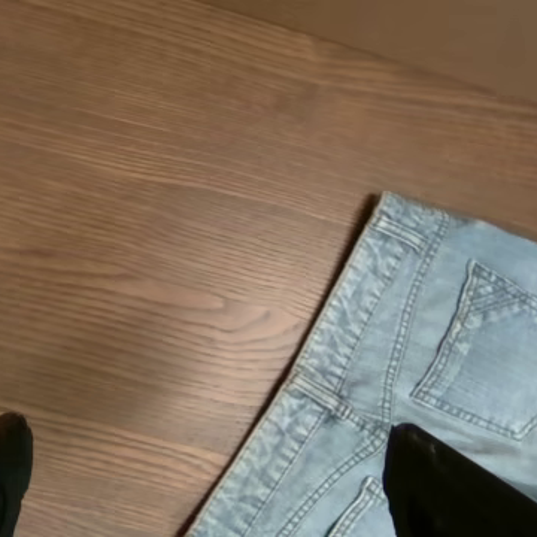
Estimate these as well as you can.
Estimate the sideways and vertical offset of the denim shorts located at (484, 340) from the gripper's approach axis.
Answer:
You'd move 239 mm to the right and 170 mm down.
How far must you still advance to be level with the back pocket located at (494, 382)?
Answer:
263 mm in the pointing direction.
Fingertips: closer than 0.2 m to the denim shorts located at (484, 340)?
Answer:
No
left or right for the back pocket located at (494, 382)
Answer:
From what I can see, right.
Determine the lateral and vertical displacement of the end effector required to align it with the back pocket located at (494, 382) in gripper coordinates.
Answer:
The sideways and vertical offset from the gripper's axis to the back pocket located at (494, 382) is 246 mm to the right and 201 mm down.
